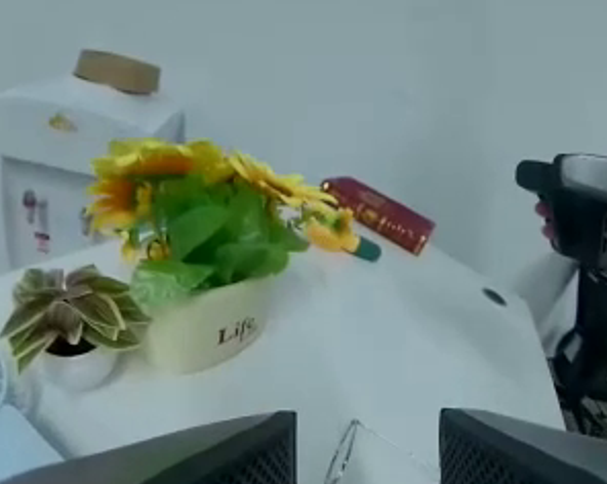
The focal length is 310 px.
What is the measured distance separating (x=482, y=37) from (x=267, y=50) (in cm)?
61.7

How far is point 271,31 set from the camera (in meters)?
0.690

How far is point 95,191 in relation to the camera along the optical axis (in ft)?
0.780

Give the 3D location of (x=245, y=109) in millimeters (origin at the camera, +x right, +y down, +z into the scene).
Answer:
(-157, -338, 779)

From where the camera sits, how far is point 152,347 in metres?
0.230

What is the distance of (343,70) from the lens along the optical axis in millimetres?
753

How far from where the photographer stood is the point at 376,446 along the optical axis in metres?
0.235

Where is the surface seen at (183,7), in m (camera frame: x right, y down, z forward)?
(-0.303, -0.545, 0.636)

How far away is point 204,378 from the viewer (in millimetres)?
252

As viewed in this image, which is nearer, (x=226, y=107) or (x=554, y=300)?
(x=226, y=107)

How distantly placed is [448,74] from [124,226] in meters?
0.903

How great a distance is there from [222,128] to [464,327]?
2.402 ft

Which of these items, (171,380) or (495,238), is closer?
(171,380)

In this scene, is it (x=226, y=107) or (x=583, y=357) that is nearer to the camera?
(x=226, y=107)

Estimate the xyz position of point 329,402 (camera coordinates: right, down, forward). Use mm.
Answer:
(19, 148, 264)

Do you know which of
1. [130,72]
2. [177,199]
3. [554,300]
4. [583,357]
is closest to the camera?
[177,199]

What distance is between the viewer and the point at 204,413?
0.733ft

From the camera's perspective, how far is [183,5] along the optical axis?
634 millimetres

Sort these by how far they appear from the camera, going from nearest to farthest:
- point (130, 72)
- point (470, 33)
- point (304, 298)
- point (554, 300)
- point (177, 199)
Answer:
point (177, 199)
point (304, 298)
point (130, 72)
point (470, 33)
point (554, 300)

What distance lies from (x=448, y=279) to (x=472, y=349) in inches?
9.04

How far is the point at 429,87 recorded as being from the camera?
790mm

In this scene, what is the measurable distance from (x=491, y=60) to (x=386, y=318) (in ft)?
2.859

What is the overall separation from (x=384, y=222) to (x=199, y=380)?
1.764 feet
